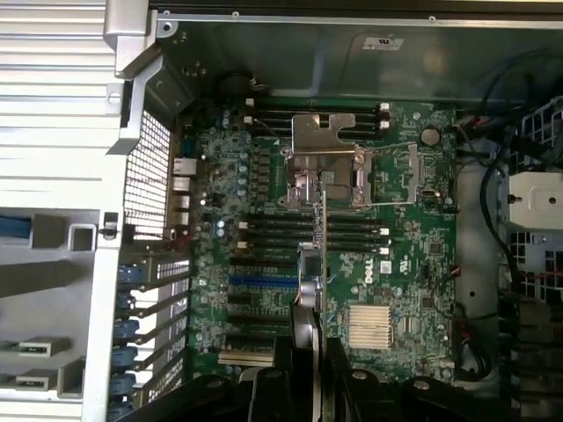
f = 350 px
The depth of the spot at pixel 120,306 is 24.3cm.
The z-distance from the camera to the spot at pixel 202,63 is 32.7cm.
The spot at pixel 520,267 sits 35.2cm from the camera.
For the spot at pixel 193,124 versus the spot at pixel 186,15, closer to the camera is the spot at pixel 186,15.
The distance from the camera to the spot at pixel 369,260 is 37.3cm.
